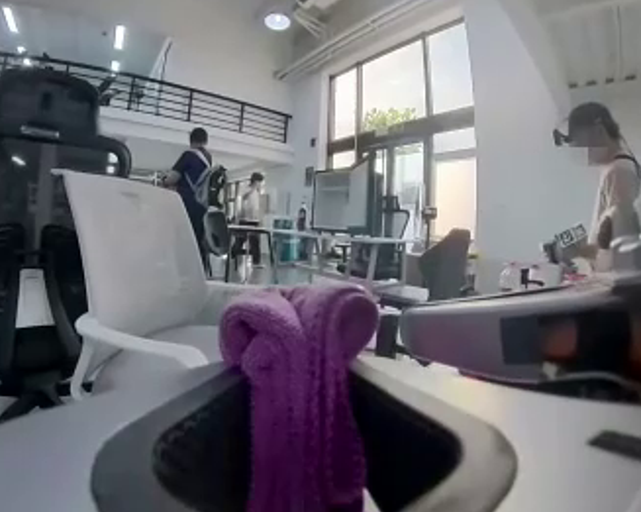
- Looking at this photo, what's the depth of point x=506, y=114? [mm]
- It's about 3374 mm away.
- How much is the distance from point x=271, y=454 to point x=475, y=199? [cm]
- I get 463.8 cm.
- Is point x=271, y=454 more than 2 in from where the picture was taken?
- yes
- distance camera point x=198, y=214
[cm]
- Estimated at 256.2 cm.
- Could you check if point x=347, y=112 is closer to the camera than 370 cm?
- no
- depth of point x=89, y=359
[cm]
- 49.8 cm from the camera.
